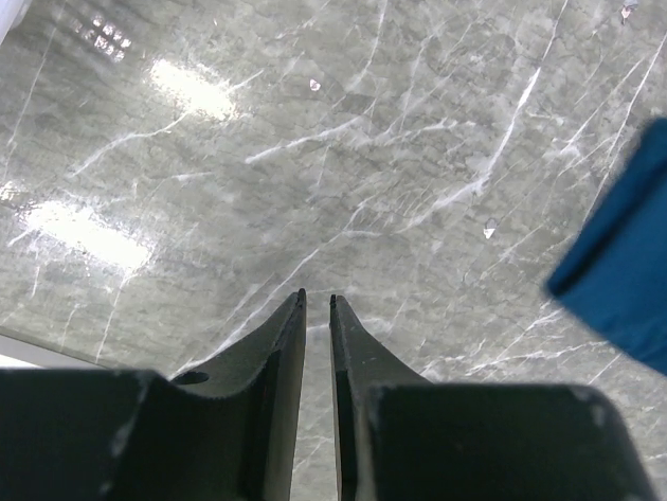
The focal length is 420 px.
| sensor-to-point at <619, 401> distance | 42.8 cm |
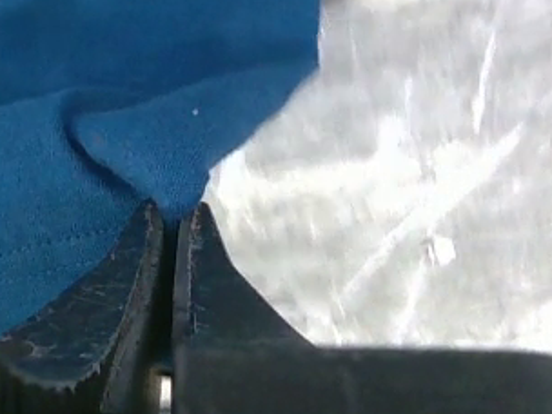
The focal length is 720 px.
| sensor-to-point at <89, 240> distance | 15.6 cm |
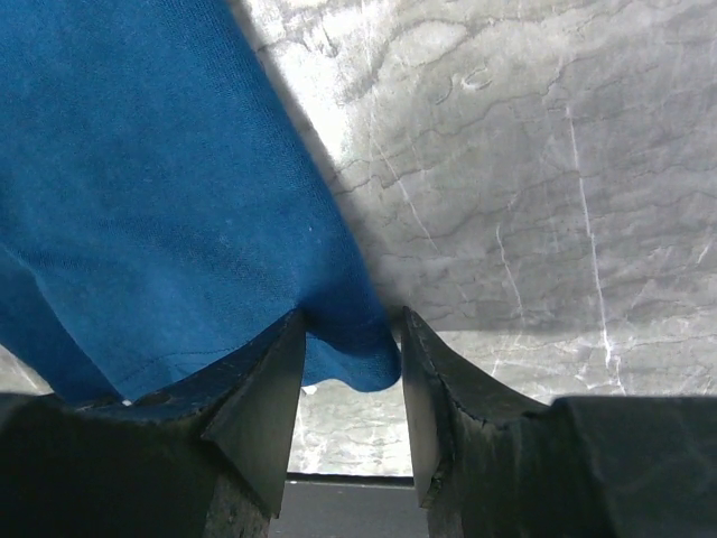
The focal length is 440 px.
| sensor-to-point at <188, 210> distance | 13.5 cm |
